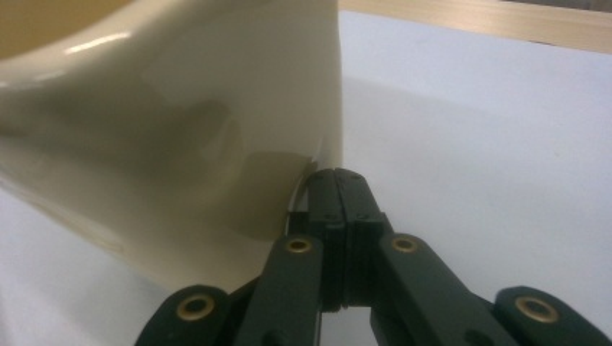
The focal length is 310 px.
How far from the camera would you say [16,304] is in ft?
0.450

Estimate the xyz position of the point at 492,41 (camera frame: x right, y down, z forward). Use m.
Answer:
(0.129, -0.091, 0.214)

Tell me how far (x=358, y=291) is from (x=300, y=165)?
2.33 inches

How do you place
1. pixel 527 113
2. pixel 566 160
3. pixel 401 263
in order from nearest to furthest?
pixel 401 263 < pixel 566 160 < pixel 527 113

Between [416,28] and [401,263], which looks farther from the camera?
[416,28]

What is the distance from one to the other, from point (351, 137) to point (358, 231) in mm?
104

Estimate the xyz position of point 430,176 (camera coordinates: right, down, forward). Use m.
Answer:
(0.062, 0.002, 0.154)

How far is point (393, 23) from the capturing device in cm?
24.0

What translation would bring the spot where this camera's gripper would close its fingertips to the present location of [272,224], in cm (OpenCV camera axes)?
(-2.2, 1.3, 0.8)

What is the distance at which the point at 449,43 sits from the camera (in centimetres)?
21.8

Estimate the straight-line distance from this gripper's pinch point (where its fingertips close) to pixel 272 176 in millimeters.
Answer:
22

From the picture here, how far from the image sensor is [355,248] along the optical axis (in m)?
0.078

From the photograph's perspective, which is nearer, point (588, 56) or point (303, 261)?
point (303, 261)

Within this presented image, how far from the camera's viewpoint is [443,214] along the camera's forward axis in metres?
0.142

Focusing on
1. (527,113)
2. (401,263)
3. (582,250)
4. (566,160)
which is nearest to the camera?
(401,263)

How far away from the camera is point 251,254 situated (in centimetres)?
11.9

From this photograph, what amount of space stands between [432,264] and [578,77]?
195 millimetres

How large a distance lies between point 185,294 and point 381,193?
11.1cm

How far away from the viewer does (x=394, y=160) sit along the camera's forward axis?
163mm

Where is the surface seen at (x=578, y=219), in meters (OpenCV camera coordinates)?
(0.116, 0.020, 0.133)

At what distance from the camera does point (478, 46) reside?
0.695 ft

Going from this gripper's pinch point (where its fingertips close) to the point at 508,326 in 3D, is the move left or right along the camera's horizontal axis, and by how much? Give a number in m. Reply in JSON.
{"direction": "right", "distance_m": 0.026}

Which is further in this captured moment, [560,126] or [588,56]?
[588,56]

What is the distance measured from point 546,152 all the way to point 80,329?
22.7cm

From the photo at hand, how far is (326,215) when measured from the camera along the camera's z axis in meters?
0.081

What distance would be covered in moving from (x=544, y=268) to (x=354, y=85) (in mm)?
138

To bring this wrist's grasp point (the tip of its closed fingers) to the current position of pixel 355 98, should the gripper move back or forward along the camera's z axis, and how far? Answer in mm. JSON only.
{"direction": "forward", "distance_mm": 82}
